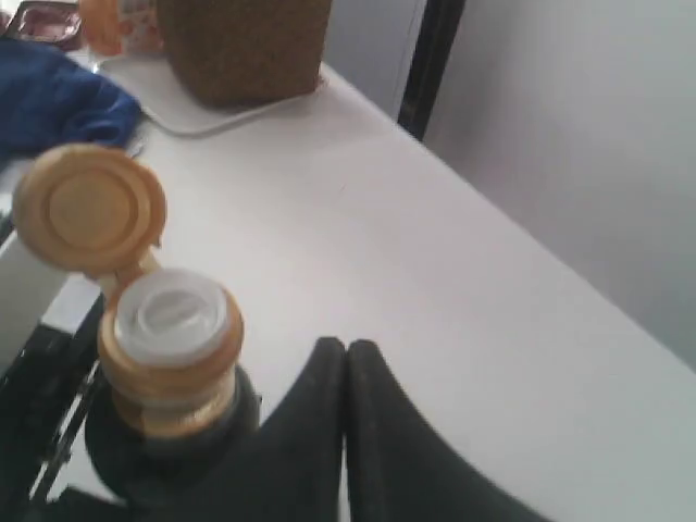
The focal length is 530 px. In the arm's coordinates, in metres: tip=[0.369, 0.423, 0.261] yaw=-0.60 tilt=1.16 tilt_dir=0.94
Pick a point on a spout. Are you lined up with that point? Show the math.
Spout: pixel (170, 315)
Spot straight below the gripper: below the picture
Gap right in the picture ≈ -0.049 m
Gap up in the picture ≈ 0.033 m
Picture right, in the arm's axes = (cos(yaw), sin(yaw)) = (cos(-0.60), sin(-0.60)) = (0.825, -0.565)
Picture up, in the arm's axes = (-sin(yaw), cos(yaw)) = (0.565, 0.825)
Move = gap right × picture right + gap up × picture up = -0.049 × (0.825, -0.565) + 0.033 × (0.565, 0.825) = (-0.022, 0.055) m
Goal = tip + move = (0.369, 0.423) + (-0.022, 0.055) = (0.347, 0.478) m
Length of the move = √((-0.022)² + 0.055²) = 0.059 m
Lined up (within 0.02 m)? 0.059 ≥ 0.02, so no
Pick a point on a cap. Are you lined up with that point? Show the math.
Cap: pixel (89, 206)
Spot straight below the gripper: below the picture
Gap right in the picture ≈ -0.074 m
Gap up in the picture ≈ 0.053 m
Picture right, in the arm's axes = (cos(yaw), sin(yaw)) = (cos(-0.60), sin(-0.60)) = (0.825, -0.565)
Picture up, in the arm's axes = (-sin(yaw), cos(yaw)) = (0.565, 0.825)
Move = gap right × picture right + gap up × picture up = -0.074 × (0.825, -0.565) + 0.053 × (0.565, 0.825) = (-0.031, 0.086) m
Goal = tip + move = (0.369, 0.423) + (-0.031, 0.086) = (0.338, 0.509) m
Length of the move = √((-0.031)² + 0.086²) = 0.091 m
Lined up (within 0.02 m)? 0.091 ≥ 0.02, so no
